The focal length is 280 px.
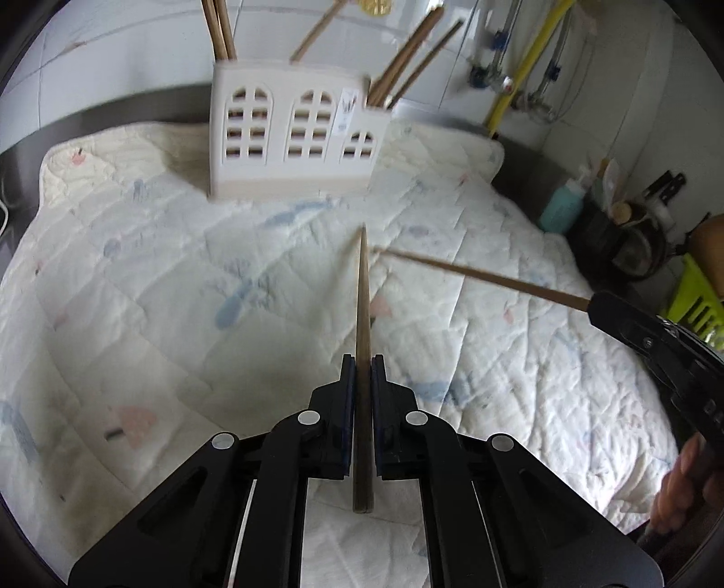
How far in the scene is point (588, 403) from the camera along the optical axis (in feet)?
0.584

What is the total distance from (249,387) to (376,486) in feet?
0.276

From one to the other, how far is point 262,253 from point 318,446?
0.170 metres

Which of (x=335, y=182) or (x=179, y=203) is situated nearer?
(x=179, y=203)

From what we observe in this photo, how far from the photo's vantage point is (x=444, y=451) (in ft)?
0.204

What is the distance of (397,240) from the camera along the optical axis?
0.870 ft

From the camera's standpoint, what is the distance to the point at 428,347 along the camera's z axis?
7.26 inches

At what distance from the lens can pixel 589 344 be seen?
0.768 ft

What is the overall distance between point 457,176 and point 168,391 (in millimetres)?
497

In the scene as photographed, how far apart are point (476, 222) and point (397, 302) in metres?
0.213

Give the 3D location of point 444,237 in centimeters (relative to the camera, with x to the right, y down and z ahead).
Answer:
(8.7, -6.1, 29.4)

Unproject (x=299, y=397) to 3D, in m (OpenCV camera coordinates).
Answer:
(-0.035, 0.056, 0.140)

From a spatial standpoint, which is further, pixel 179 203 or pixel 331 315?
pixel 179 203

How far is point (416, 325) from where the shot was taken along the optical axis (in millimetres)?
195

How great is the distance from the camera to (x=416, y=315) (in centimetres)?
20.3

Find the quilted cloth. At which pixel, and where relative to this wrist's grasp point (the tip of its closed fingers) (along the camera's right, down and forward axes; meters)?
(181,294), offset (-0.124, -0.033, 0.029)

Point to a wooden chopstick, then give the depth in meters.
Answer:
[362, 317], 0.150 meters

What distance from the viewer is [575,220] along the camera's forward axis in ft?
1.344

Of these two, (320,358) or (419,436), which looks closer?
(419,436)
